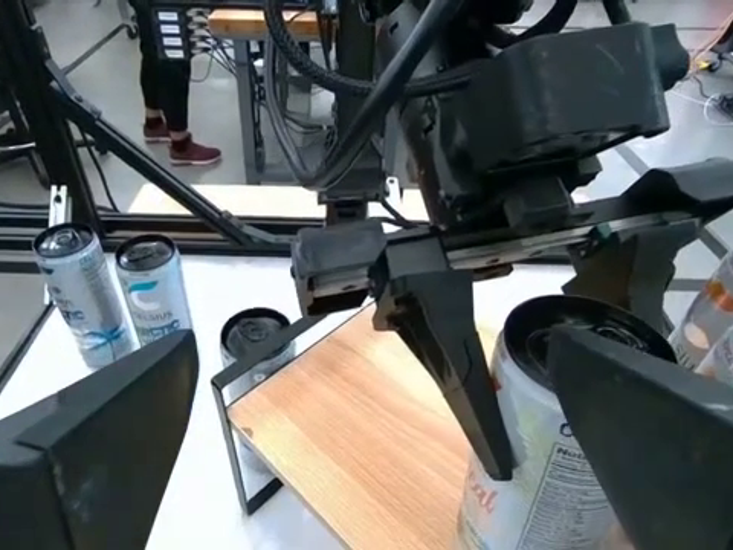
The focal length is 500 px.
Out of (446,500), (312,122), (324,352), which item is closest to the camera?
(446,500)

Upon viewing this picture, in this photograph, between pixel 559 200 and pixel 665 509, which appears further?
pixel 559 200

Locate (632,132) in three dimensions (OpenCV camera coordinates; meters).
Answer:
(0.079, -0.043, 0.154)

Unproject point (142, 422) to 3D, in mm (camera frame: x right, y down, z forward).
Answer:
(-37, 25, 79)

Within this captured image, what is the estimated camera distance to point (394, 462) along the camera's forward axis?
307mm

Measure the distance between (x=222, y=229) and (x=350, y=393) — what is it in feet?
1.293

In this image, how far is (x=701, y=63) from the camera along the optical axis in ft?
12.048

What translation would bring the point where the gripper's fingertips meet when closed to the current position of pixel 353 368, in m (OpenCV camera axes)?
(-0.011, 0.050, 0.249)

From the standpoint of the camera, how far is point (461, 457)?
1.028ft

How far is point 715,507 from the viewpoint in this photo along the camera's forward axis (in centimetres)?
7.2

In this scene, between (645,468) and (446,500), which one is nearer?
(645,468)

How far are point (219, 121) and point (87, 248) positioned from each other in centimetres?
253.0

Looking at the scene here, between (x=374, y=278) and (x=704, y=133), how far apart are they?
3548 mm

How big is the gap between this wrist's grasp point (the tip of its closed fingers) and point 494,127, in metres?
0.094

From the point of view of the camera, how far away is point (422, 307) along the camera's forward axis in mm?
180

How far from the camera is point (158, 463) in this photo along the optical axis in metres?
0.086

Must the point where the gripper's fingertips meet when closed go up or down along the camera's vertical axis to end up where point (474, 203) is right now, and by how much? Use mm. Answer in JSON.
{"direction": "up", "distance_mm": 46}

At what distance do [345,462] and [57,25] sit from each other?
4.576 meters

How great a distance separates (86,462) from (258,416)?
0.885 ft

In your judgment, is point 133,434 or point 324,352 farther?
point 324,352

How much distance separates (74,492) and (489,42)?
0.701ft

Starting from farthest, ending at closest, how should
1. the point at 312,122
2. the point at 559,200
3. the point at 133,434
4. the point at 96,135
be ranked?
the point at 312,122, the point at 96,135, the point at 559,200, the point at 133,434

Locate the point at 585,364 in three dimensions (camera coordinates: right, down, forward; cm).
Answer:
(4.1, 1.7, 9.7)

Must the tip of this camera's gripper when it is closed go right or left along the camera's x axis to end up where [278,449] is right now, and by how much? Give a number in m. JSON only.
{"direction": "left", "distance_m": 0.056}

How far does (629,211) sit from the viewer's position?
0.214 metres

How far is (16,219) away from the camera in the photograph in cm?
69.4

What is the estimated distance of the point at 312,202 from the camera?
2.580 feet
